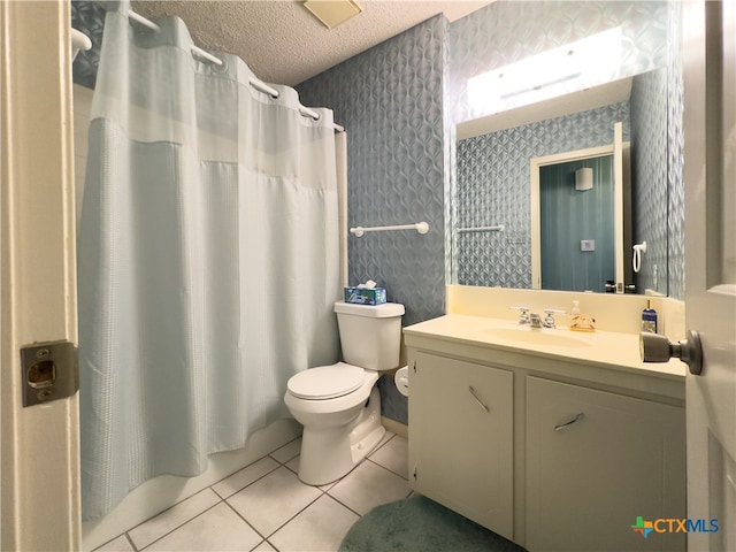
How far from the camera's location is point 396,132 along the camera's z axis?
5.79ft

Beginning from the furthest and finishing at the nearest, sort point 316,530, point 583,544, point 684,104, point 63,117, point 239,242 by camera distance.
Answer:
point 239,242, point 316,530, point 583,544, point 684,104, point 63,117

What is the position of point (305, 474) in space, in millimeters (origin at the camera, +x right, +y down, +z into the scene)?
(-295, 932, 1440)

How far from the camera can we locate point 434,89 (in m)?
1.62

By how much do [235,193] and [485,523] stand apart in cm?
166

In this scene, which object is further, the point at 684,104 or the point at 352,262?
the point at 352,262

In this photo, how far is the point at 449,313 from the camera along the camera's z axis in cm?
164

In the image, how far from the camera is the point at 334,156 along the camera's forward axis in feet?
6.14

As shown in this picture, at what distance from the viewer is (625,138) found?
1.25 meters

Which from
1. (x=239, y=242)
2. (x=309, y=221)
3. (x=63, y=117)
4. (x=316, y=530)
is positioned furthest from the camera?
(x=309, y=221)

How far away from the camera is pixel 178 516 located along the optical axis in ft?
4.14

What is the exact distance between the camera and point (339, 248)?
2012 millimetres

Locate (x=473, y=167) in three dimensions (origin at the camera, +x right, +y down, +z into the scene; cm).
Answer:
(55, -57, 162)

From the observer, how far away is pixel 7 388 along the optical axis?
31 centimetres

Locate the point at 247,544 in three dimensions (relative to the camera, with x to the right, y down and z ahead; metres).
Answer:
(-0.44, 0.99, 1.13)

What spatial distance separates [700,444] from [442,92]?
166 cm

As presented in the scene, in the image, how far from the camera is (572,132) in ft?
4.45

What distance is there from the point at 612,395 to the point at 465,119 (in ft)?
4.60

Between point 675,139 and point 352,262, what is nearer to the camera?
point 675,139

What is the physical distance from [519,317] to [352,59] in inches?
71.6

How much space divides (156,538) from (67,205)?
142 centimetres

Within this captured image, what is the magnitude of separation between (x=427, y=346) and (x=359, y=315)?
571 mm
